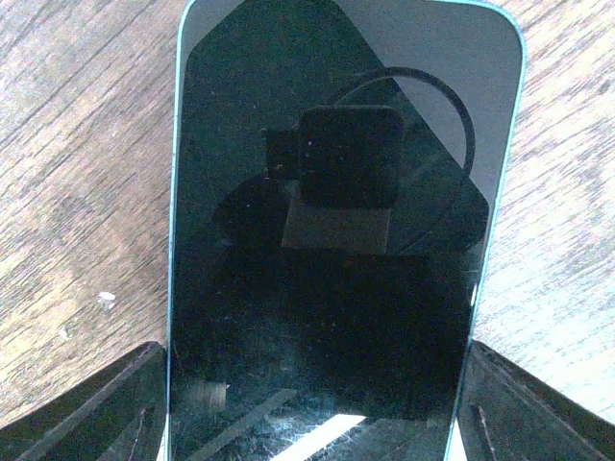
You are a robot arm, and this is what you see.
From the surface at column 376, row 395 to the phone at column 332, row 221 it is 4.2 centimetres.
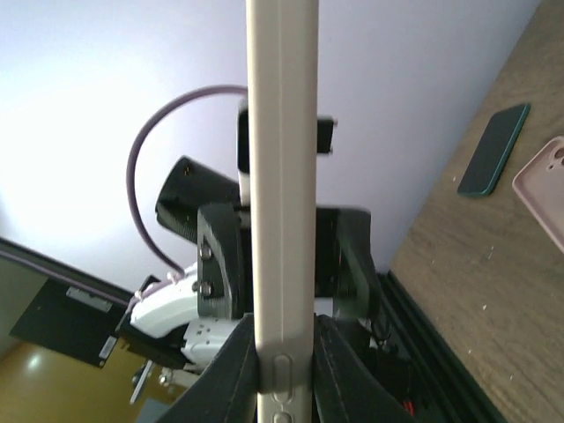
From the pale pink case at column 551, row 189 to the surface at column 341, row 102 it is 40.0 centimetres.
